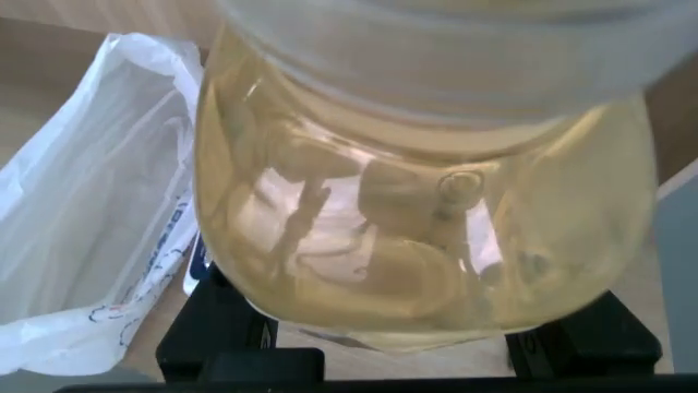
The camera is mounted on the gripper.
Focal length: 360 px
The depth of point 678,121 is 0.376 m.
From the viewpoint of this photo, point 134,364 is 0.366 m away.
The estimated depth of point 143,298 from the camera is 0.353 m.
Of point 112,154 and point 177,31, the one with the larger depth is point 177,31.
Looking through the camera, point 64,85 is about 0.606 m away.
The distance from the camera to point 139,301 is 0.346 m.
